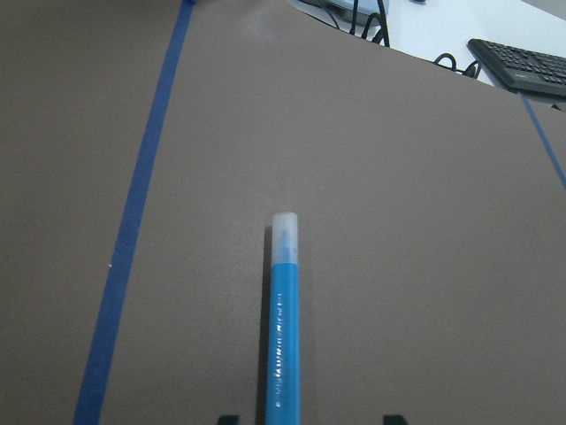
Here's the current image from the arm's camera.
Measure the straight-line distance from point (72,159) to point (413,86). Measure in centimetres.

32.8

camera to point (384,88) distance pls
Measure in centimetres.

39.5

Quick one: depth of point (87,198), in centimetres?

22.3

